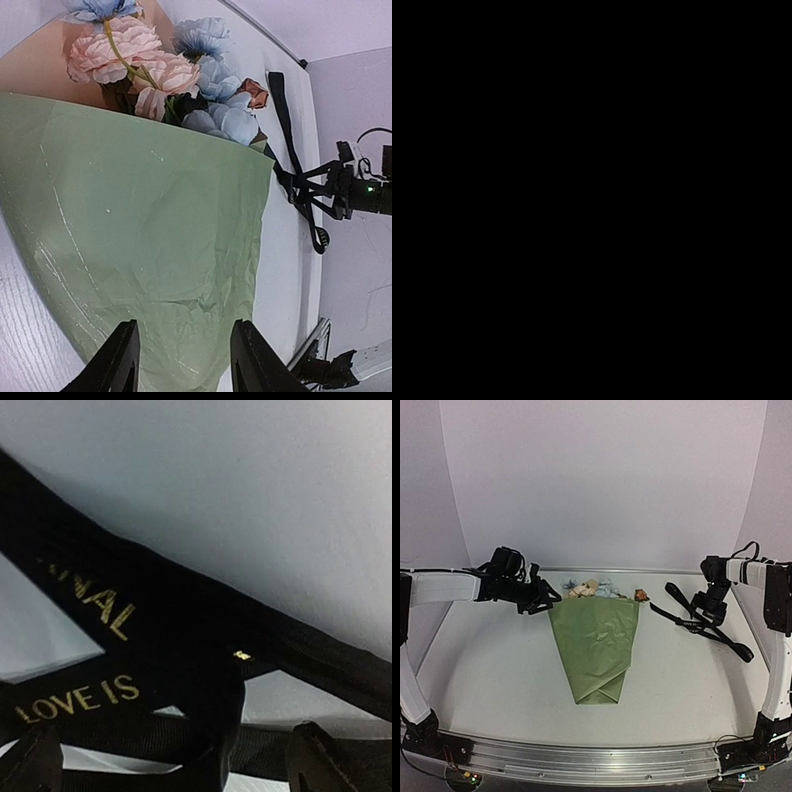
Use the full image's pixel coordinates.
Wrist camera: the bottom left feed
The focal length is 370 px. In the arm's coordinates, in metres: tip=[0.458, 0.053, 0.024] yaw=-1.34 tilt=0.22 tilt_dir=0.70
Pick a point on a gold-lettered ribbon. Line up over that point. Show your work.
Gold-lettered ribbon: at (129, 645)
Going straight down, the gripper lands at: (186, 707)
Offset right in the image ≈ -0.017 m
Offset up in the image ≈ 0.021 m
Image right, in the arm's axes = (cos(yaw), sin(yaw)) = (cos(-1.34), sin(-1.34)) = (0.229, -0.973)
Image up, in the arm's axes = (-sin(yaw), cos(yaw)) = (0.973, 0.229)
Move = offset right × image right + offset up × image up = -0.017 × (0.229, -0.973) + 0.021 × (0.973, 0.229) = (0.017, 0.021) m
Target = tip + move = (0.458, 0.053) + (0.017, 0.021) = (0.475, 0.074) m
Distance to move = √(0.017² + 0.021²) = 0.027 m
Lined up before the move (within 0.02 m)? 0.027 ≥ 0.02, so no
